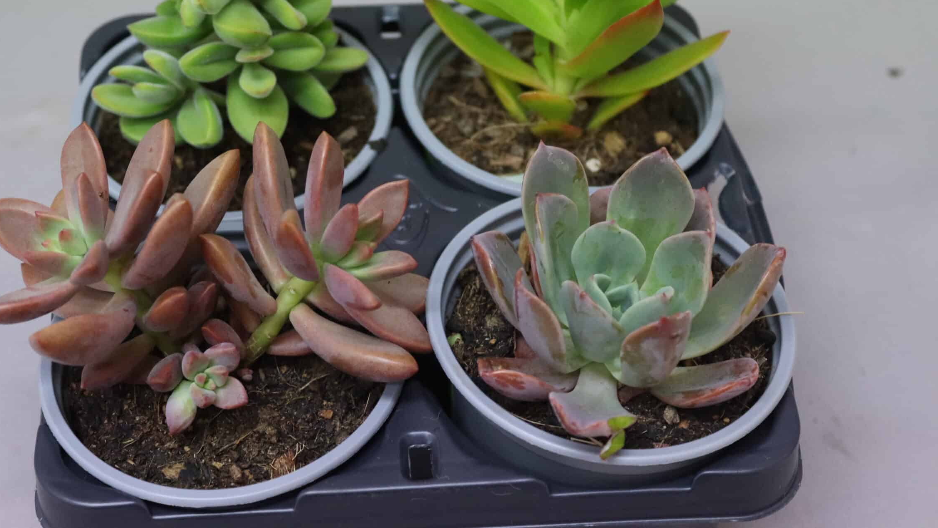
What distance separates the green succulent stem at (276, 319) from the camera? About 0.402 meters.
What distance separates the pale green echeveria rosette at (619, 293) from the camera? About 0.386 meters.
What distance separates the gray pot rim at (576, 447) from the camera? About 0.387 meters.
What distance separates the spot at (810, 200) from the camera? About 0.540 meters.
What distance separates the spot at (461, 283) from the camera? About 0.432 meters.
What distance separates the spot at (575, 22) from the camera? About 0.450 meters.
